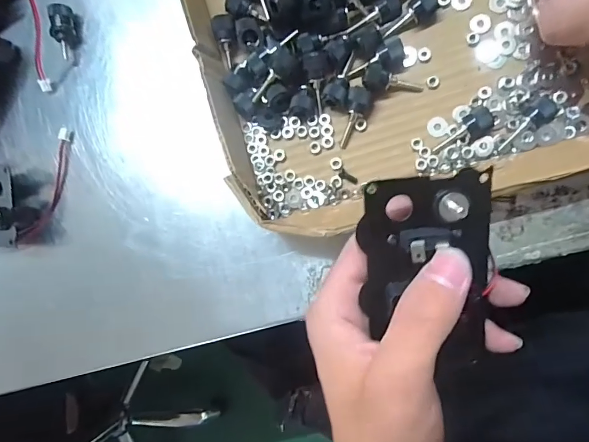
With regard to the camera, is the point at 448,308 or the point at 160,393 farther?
the point at 160,393

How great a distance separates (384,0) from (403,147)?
8.4 centimetres

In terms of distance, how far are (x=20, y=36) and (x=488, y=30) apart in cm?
31.0

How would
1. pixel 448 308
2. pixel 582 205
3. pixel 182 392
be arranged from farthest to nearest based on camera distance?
pixel 182 392, pixel 582 205, pixel 448 308

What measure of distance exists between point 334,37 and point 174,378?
3.546 ft

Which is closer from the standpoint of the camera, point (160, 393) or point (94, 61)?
point (94, 61)

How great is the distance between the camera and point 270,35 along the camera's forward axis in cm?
25.2

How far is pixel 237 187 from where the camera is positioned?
9.20 inches

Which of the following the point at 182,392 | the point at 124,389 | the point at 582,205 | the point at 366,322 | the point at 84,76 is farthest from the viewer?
the point at 182,392

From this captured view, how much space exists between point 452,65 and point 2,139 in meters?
0.307

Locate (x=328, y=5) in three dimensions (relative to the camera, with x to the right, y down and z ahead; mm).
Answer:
(20, -124, 241)

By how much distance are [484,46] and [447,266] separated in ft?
0.508

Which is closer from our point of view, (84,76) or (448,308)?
(448,308)

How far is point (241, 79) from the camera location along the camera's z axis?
0.840 ft

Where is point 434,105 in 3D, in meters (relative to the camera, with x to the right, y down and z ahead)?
(0.084, -0.069, 0.250)

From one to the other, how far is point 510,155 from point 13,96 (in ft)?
1.084

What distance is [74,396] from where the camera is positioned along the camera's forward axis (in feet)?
2.995

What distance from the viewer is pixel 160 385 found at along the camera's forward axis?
1084mm

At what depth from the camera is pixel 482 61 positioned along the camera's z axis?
24.5 centimetres

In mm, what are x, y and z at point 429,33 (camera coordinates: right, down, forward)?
(82, -113, 253)

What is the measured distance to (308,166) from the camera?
0.856 feet

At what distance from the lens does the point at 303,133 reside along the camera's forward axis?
0.856 ft

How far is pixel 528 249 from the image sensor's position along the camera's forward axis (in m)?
0.244
